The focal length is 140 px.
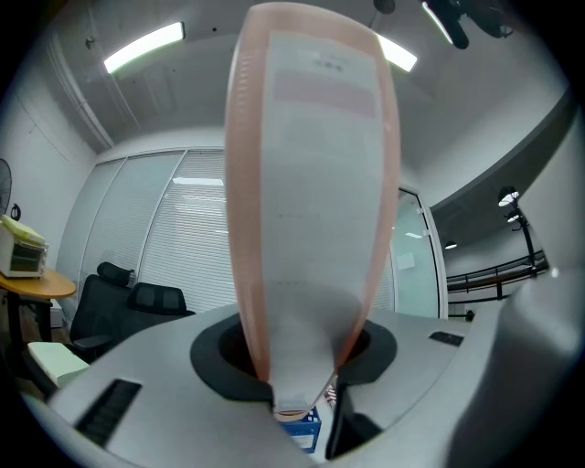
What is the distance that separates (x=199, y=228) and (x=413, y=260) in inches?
88.48

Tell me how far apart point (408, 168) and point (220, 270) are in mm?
2987

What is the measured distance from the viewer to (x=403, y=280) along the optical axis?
3.997 feet

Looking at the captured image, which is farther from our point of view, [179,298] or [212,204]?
[212,204]

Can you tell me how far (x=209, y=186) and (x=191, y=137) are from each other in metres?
0.907

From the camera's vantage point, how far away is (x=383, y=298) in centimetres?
99.7

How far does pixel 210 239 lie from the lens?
0.919m

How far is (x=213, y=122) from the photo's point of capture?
1.379m

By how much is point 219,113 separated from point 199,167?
1095mm

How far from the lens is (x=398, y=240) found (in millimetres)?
1377

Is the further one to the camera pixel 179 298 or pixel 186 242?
pixel 186 242

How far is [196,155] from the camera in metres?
1.173

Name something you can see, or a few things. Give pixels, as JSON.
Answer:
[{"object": "folder", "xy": [311, 183]}]

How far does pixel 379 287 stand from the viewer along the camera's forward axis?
1.028 metres

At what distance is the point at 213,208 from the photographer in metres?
1.005

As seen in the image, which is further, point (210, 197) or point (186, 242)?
point (210, 197)

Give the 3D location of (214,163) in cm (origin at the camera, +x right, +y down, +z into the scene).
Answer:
(-76.9, -69.0, 117.5)

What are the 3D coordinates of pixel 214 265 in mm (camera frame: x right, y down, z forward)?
(-536, 227, 864)
